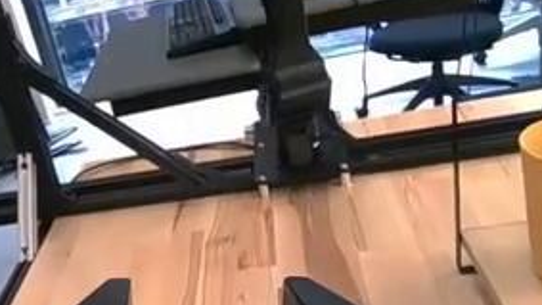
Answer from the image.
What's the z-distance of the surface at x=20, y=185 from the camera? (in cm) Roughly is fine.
83
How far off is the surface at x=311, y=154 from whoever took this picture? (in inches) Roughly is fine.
35
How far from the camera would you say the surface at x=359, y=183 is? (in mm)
868
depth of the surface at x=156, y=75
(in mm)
1257
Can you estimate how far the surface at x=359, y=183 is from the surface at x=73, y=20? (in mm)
3750
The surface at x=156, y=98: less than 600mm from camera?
nope
